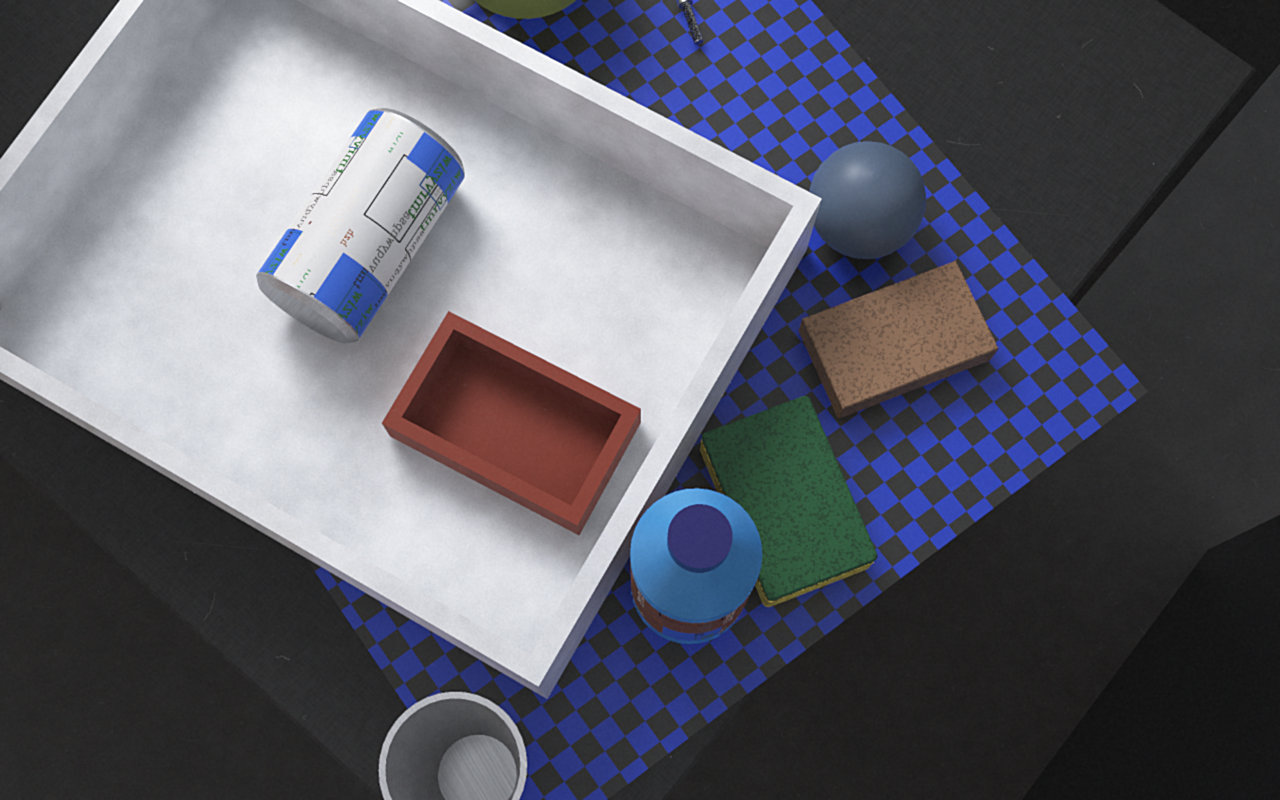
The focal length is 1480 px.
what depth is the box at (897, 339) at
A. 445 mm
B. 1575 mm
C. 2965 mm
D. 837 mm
D

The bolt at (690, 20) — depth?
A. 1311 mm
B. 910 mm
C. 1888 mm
B

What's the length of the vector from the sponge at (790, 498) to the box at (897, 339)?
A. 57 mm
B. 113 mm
B

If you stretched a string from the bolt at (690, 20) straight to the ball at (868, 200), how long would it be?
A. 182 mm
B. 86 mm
A

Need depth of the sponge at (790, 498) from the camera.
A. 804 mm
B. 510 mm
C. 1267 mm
A

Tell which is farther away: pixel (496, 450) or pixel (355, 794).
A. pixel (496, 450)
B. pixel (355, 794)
B

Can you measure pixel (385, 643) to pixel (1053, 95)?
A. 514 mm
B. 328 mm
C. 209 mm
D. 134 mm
A

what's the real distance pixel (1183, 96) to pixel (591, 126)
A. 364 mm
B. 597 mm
A

